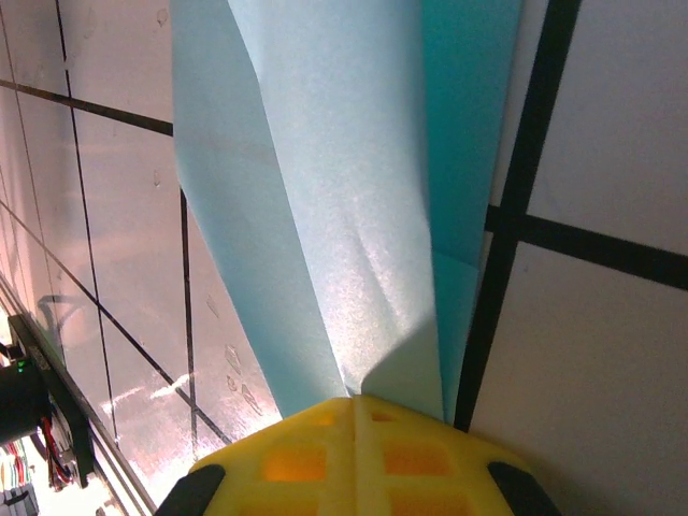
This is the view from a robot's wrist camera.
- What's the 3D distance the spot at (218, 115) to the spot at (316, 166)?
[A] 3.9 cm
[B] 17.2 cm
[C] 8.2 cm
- [A]
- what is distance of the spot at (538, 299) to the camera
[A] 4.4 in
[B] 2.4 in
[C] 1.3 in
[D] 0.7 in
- [B]
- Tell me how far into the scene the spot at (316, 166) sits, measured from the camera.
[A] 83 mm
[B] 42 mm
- [A]
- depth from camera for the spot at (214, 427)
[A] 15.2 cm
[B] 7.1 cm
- [A]
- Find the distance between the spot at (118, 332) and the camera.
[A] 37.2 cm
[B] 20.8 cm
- [B]
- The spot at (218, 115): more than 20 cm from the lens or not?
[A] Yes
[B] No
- [B]
